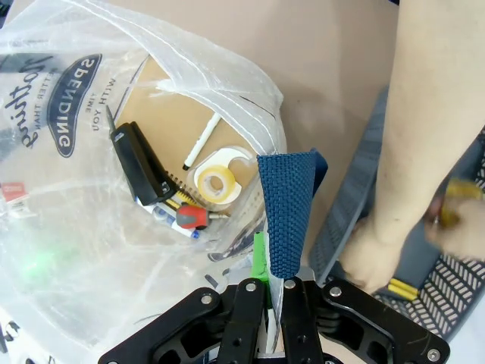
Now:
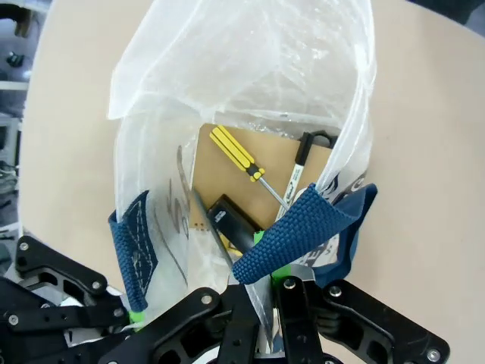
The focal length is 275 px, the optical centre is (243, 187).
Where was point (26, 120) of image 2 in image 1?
out of view
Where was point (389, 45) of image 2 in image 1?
[321, 17]
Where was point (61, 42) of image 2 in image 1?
out of view
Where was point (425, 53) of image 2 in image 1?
[358, 28]
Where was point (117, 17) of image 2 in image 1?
out of view
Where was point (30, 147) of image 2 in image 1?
out of view
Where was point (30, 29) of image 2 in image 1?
out of view
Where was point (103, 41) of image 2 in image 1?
out of view
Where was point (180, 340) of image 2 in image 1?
on the gripper
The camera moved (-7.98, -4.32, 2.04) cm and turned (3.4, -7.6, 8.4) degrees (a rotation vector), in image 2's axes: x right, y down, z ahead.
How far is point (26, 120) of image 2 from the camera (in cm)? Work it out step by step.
Same point in image 1: out of view, so can't triangulate
Estimated depth: about 47.2 cm
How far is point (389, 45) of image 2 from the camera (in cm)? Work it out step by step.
Same point in image 1: (321, 17)
Lens distortion: too large to triangulate
Estimated depth: about 29.5 cm
